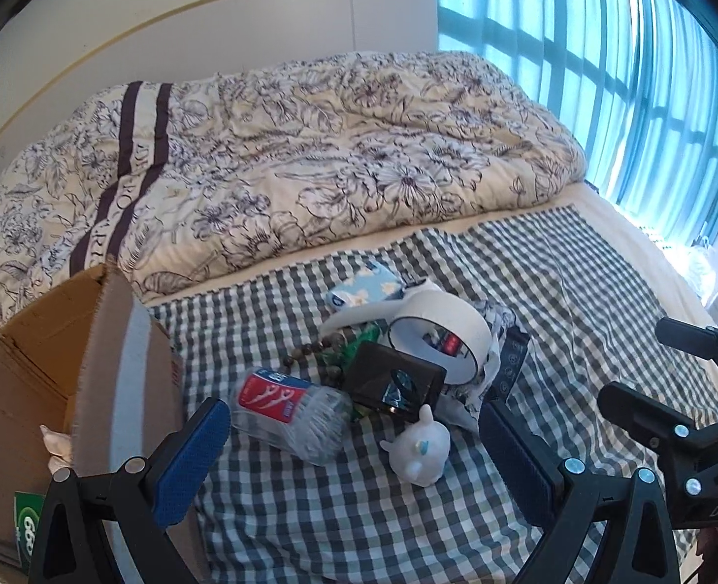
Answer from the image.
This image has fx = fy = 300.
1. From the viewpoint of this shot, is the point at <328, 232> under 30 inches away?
Yep
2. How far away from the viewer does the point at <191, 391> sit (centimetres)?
27.2
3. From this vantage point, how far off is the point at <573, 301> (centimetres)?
31.3
